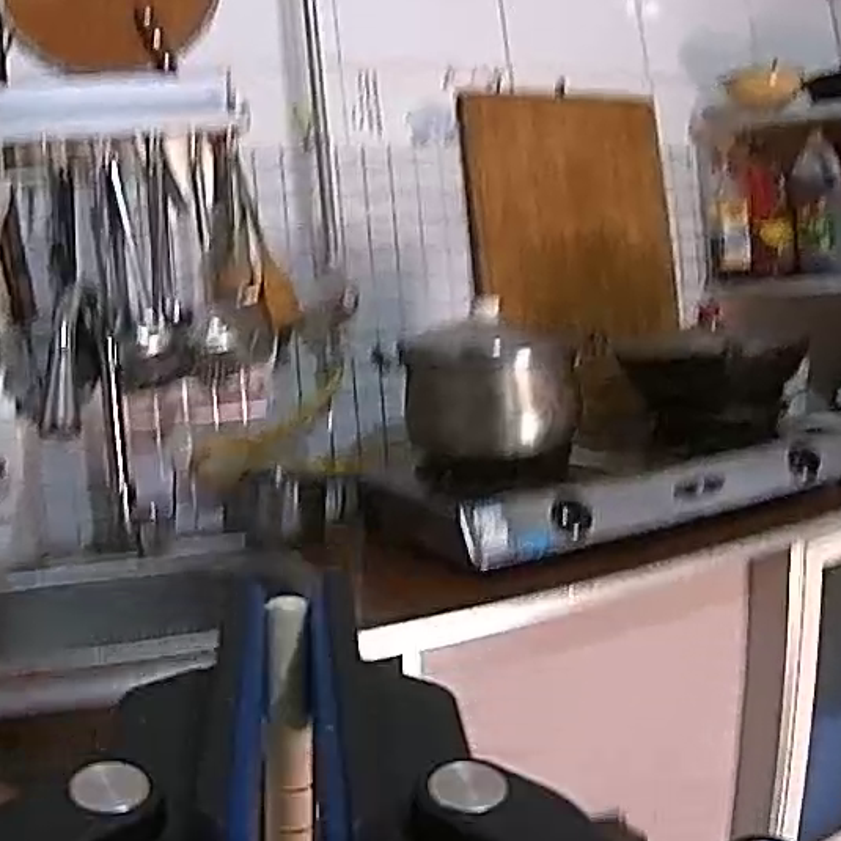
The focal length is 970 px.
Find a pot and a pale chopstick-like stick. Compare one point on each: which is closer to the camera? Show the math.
Pot: at (491, 389), depth ~ 122.1 cm
Pale chopstick-like stick: at (290, 808), depth ~ 11.3 cm
Compare the depths: 11.3 < 122.1
Closer: pale chopstick-like stick
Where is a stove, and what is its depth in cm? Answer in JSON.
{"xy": [473, 517], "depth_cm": 110.2}
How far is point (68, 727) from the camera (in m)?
0.964
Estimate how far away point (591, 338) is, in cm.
158.8
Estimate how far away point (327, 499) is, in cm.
143.6
